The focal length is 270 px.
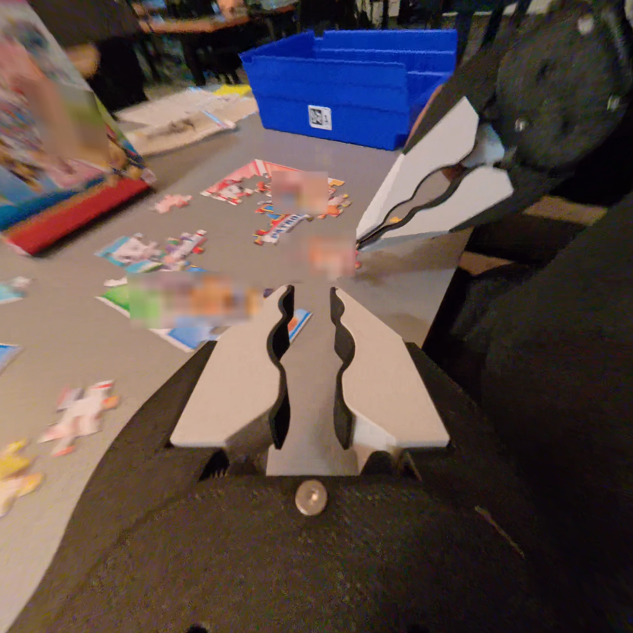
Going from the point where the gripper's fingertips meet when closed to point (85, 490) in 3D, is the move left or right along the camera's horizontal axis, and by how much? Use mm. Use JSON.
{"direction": "left", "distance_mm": 48}

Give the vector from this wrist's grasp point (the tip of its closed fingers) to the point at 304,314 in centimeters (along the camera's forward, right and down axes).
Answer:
(8.1, -1.1, 1.3)

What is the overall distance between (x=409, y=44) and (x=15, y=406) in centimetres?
70.9

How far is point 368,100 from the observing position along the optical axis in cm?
37.4

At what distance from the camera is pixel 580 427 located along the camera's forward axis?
99 millimetres

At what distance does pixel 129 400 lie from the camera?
0.196 meters

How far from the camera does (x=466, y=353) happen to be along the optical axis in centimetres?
20.9

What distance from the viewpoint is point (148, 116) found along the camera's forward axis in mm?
592

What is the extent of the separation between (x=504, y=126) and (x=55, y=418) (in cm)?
35.0

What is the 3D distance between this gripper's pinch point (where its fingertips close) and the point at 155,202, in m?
0.340

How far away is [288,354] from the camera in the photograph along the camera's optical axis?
0.694 ft

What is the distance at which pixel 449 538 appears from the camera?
4.5 cm

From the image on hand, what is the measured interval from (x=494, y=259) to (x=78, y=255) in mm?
488

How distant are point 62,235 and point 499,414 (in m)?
0.481

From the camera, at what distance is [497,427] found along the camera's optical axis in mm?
134

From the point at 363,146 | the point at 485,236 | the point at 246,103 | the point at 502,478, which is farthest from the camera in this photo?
the point at 246,103

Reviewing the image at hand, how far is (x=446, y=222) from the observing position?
17.8 centimetres

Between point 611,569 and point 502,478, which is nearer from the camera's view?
point 502,478

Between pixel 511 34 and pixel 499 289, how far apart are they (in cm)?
16.0

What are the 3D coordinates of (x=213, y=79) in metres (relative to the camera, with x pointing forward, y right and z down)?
(2.723, -1.056, -2.429)

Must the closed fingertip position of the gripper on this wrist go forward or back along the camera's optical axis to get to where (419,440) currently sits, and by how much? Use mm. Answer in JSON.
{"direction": "back", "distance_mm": 89}

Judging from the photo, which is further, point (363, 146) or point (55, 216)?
point (363, 146)

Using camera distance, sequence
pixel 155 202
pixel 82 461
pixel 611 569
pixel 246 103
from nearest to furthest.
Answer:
pixel 611 569 < pixel 82 461 < pixel 155 202 < pixel 246 103

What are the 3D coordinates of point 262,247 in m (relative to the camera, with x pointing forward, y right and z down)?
(0.295, -0.059, -0.077)

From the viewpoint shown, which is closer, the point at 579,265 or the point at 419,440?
the point at 419,440

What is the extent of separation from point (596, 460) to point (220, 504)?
4.87 inches

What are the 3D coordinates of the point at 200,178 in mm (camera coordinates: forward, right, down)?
(403, -175, -210)
